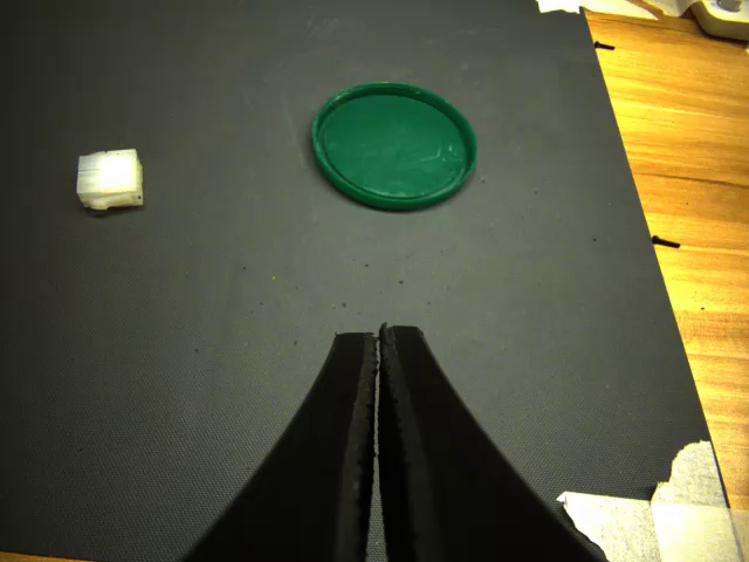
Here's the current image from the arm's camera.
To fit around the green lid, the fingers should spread 9.7 cm.
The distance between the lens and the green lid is 42.1 cm.
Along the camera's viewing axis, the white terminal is 36.2 cm out.
